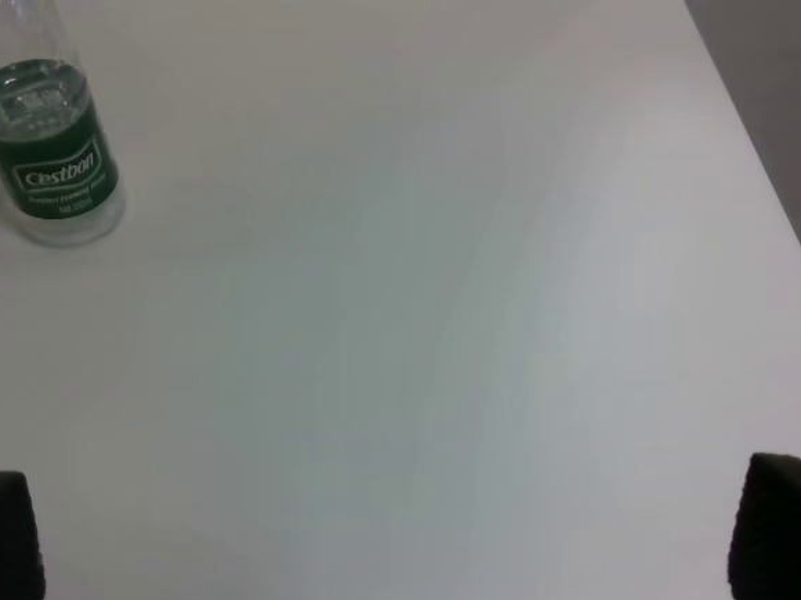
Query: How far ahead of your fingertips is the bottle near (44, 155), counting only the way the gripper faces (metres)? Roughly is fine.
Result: The axial distance from the jaws to the bottle near (44, 155) is 0.27 metres.
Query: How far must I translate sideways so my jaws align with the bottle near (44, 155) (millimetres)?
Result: The off-center distance of the bottle near (44, 155) from the gripper centerline is 142 millimetres to the left.
